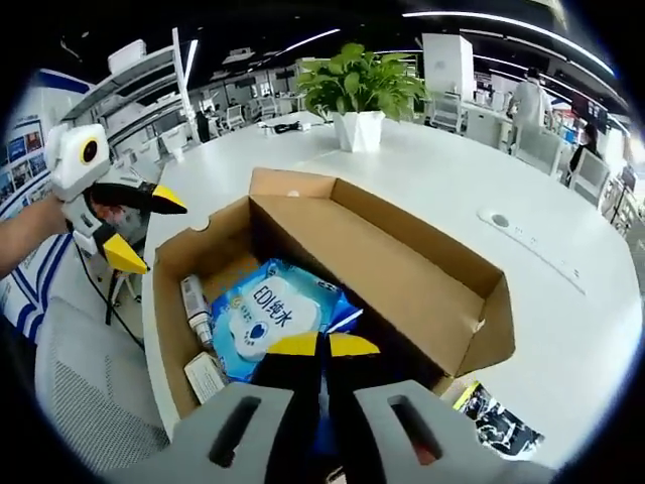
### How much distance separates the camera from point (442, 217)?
13 inches

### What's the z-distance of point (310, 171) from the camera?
20 inches

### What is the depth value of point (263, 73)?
193 inches

